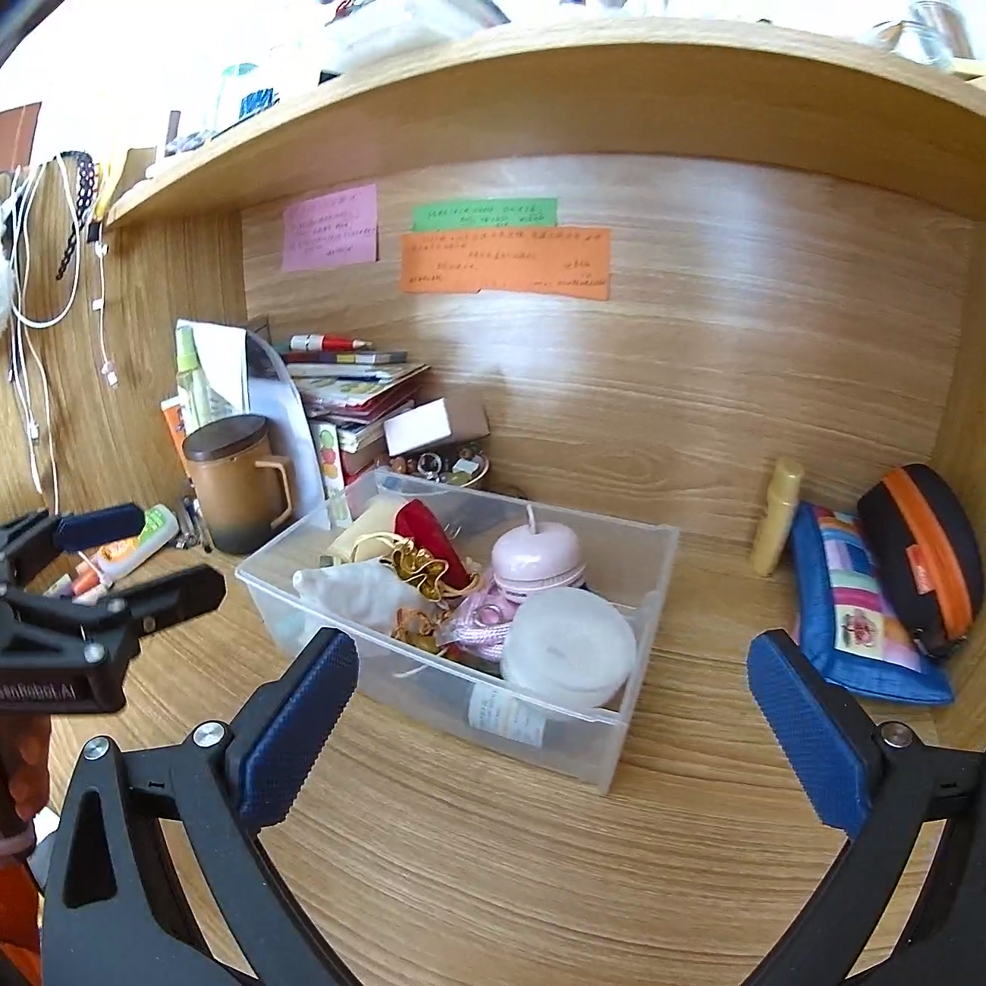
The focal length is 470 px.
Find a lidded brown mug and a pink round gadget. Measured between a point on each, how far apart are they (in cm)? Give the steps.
Lidded brown mug: pixel (234, 486), depth ≈ 35.1 cm
Pink round gadget: pixel (535, 557), depth ≈ 28.9 cm
Difference in the image plane ≈ 27.9 cm
Depth difference = 35.1 − 28.9 = 6.2 cm
Straight-line distance = √(difference in the image plane² + depth difference²) = √(27.9² + 6.2²) = 28.6 cm
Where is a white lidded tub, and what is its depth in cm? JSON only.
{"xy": [568, 645], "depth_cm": 21.8}
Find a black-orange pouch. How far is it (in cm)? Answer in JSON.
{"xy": [925, 554], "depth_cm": 22.8}
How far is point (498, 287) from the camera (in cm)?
39.5
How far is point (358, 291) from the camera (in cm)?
43.8
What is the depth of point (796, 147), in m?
0.219
